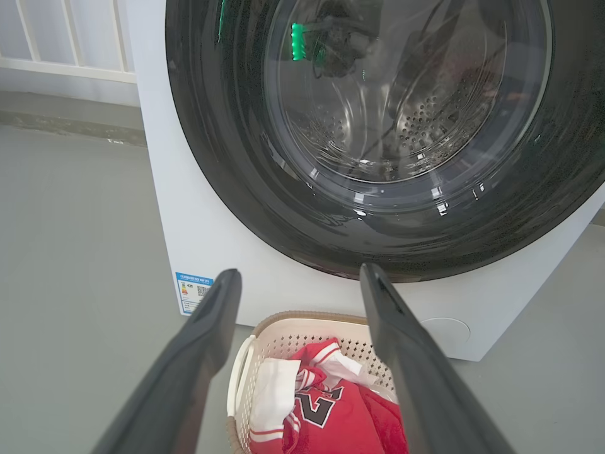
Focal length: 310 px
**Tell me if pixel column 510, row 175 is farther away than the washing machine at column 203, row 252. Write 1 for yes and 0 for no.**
0

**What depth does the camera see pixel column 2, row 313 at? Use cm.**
53

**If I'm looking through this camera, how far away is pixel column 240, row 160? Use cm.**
36

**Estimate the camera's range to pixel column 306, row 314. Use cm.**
46

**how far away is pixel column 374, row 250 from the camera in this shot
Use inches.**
15

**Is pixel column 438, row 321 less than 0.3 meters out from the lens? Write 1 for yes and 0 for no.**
0

